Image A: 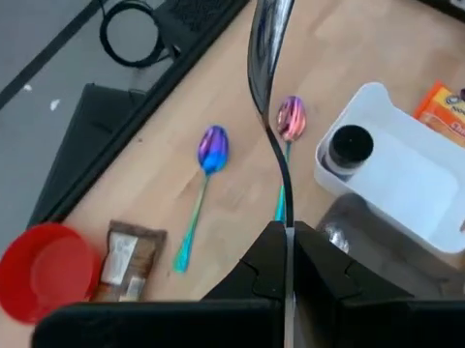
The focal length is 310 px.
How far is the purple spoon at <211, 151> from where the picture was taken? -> Approximately 44.0 cm.
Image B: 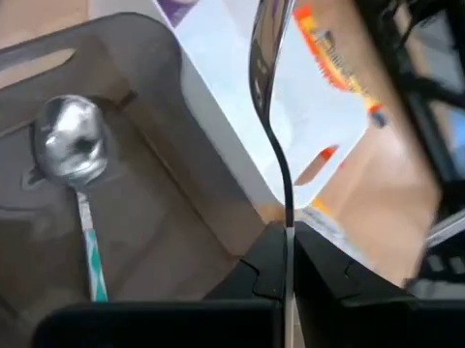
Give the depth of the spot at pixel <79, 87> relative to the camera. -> Approximately 20.7 cm.
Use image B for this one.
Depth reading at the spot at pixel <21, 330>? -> Approximately 16.9 cm.
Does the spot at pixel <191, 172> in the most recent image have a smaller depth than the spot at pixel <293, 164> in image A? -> Yes.
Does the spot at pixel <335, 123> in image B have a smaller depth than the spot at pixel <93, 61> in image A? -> Yes.
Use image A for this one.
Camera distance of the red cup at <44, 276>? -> Approximately 42.9 cm.
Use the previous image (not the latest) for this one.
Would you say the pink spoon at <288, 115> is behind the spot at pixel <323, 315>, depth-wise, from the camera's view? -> Yes.
